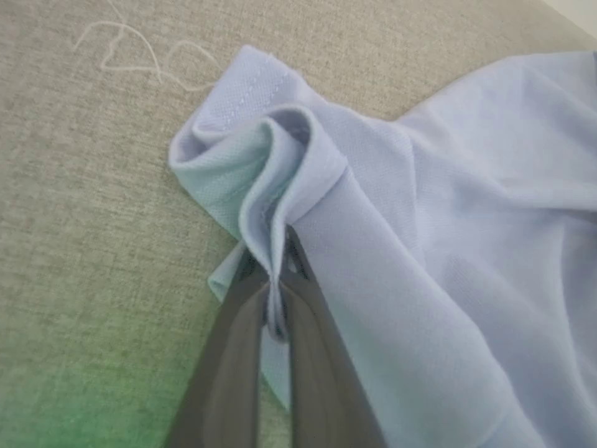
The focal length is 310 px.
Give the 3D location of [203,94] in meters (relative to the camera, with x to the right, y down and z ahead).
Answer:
(-0.034, -0.047, 0.104)

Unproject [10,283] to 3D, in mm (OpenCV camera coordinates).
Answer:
(-76, 16, 71)

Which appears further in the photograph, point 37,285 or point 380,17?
point 380,17

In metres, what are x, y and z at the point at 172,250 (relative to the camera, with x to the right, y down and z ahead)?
(-0.039, 0.008, 0.091)

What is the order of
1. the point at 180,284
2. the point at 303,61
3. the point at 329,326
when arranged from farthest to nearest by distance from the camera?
the point at 303,61 → the point at 180,284 → the point at 329,326

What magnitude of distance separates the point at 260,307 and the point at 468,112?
0.445 ft

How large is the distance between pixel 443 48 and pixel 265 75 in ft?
0.37

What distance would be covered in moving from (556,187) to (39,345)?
0.21 metres

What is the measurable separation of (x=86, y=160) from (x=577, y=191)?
207mm

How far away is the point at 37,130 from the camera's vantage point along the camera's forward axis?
79mm

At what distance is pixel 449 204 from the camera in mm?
130

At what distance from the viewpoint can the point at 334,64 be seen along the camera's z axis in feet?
0.43

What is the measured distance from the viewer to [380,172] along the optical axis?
0.386 feet

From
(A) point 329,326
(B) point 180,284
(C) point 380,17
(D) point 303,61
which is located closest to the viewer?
(A) point 329,326

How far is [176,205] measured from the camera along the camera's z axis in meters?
0.09

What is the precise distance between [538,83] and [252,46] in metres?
0.16

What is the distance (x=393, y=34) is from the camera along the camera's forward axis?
0.504 feet

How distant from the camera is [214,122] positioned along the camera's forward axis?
10.0 centimetres

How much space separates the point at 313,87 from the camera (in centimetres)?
12.5

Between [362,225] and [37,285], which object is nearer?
[37,285]

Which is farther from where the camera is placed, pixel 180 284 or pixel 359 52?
pixel 359 52

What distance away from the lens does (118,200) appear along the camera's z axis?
0.284 ft
